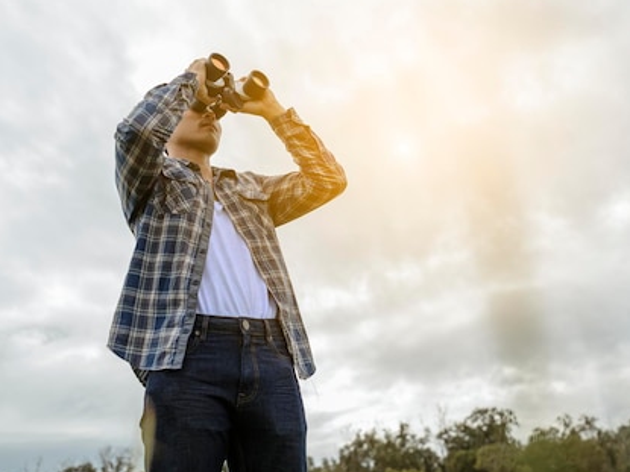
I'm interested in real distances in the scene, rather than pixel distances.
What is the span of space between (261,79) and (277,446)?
1.60 meters

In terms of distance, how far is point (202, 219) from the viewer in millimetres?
2236

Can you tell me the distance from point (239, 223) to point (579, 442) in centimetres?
2190

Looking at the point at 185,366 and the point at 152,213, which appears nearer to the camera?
the point at 185,366

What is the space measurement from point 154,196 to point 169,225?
0.14 meters

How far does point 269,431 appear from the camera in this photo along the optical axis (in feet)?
6.22

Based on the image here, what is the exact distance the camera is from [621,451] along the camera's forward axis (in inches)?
848

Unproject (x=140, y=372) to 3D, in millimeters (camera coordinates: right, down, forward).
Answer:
(-548, 427, 1963)

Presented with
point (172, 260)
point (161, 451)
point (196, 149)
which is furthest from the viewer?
point (196, 149)

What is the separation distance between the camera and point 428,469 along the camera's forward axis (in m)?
21.6

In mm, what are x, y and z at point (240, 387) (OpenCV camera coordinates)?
(-224, 453, 1882)

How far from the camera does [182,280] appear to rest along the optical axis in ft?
6.66

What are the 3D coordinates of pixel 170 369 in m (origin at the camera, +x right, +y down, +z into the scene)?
(-0.43, 0.39, 1.85)

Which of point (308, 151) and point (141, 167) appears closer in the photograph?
point (141, 167)

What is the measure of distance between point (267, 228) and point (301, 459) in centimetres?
90

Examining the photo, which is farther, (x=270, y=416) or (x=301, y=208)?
(x=301, y=208)

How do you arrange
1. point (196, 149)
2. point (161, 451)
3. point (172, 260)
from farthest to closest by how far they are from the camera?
point (196, 149) > point (172, 260) > point (161, 451)

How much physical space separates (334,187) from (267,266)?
630mm

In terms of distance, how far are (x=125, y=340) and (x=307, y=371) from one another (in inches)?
24.0

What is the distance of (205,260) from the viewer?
2.15 metres

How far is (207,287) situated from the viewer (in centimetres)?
209

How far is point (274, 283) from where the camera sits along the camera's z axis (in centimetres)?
221

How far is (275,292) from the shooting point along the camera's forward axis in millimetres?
2185
